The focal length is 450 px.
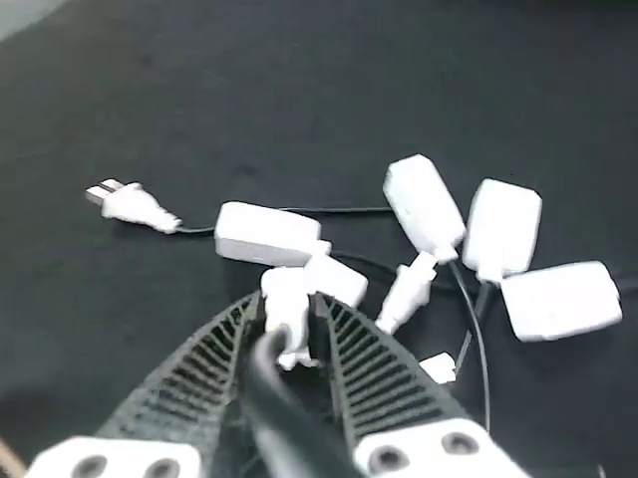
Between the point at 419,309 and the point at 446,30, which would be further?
the point at 446,30

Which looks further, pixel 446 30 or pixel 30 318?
pixel 446 30

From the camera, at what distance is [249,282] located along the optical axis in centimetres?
23.8

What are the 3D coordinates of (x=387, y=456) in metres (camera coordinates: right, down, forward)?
(0.012, 0.037, 0.075)

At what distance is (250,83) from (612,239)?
24.0 centimetres

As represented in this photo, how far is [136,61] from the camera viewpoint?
0.328m

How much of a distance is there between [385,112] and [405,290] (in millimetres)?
134

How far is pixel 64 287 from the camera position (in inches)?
9.46

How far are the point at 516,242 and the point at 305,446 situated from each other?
19.1 cm

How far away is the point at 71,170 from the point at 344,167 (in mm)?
167

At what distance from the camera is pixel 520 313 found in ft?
0.682

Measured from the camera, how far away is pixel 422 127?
28.8 cm

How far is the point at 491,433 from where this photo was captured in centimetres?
19.8

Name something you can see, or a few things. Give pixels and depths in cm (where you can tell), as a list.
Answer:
- lone socket block (264,234): 22.2 cm
- loose plug (125,199): 25.1 cm
- white two-prong plug (285,287)

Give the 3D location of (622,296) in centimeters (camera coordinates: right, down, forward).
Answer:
(15.5, 3.2, 22.8)

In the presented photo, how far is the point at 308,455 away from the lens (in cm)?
7.4

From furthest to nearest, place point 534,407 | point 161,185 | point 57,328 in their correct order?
point 161,185 → point 57,328 → point 534,407

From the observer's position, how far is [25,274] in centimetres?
24.5
